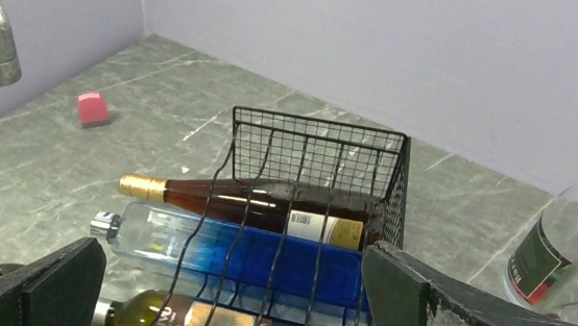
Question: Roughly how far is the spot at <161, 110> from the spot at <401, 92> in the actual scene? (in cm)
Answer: 38.3

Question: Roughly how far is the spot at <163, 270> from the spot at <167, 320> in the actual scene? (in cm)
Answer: 12.6

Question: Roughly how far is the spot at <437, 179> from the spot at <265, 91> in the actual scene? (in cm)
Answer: 32.4

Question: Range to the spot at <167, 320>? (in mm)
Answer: 384

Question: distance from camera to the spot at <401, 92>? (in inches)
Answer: 28.2

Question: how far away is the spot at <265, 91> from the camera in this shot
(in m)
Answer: 0.802

